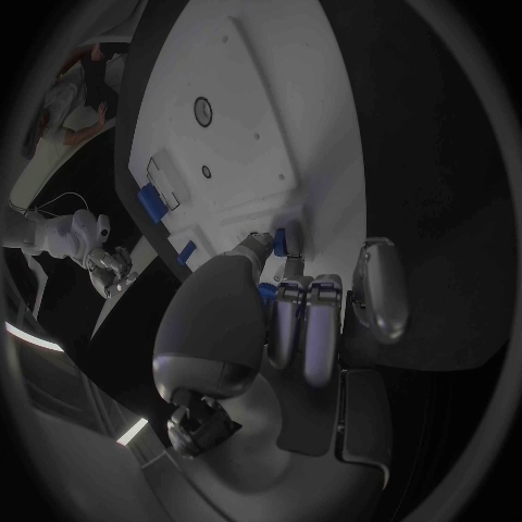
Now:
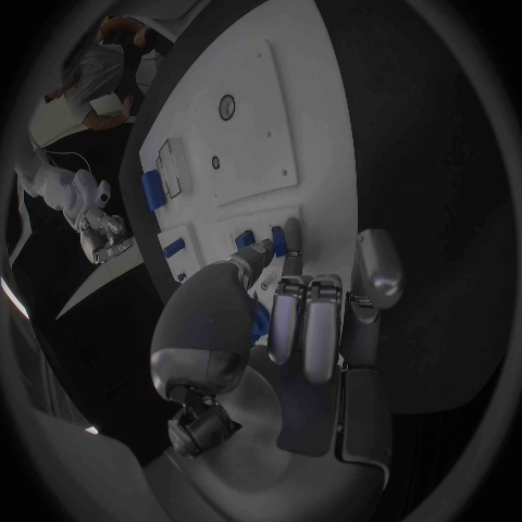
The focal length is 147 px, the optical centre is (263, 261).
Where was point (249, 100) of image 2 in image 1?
[226, 99]
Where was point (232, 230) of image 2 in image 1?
[238, 232]
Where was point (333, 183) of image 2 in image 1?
[337, 181]
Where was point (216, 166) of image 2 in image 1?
[208, 176]
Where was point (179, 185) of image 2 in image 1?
[176, 198]
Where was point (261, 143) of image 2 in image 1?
[250, 147]
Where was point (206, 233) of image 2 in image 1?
[213, 233]
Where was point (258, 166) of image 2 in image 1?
[252, 172]
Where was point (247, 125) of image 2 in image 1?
[230, 129]
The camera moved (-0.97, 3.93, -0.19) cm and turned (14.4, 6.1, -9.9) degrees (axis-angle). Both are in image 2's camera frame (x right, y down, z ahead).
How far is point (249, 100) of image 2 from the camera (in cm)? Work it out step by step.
In image 1: (226, 99)
Lens distortion: too large to triangulate
Estimated depth: about 10.2 cm
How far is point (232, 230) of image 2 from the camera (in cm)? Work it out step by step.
In image 1: (238, 232)
Lens distortion: too large to triangulate
Estimated depth: about 17.3 cm
